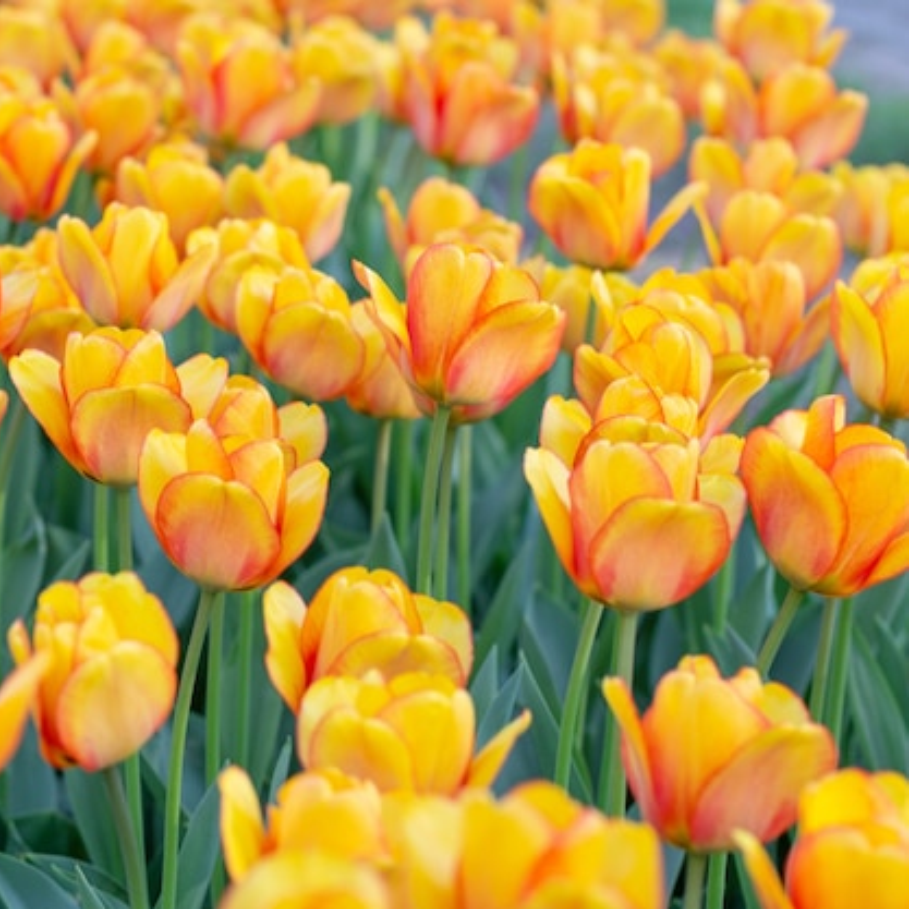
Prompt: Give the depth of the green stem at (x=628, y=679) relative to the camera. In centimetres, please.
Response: 100.5 cm

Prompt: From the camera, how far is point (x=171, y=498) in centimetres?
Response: 97.2 cm

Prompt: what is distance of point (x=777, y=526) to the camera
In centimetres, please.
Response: 100.9 cm

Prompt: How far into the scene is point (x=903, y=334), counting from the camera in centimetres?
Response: 115.9 cm

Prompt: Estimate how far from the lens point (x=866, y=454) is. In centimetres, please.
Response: 98.4 cm

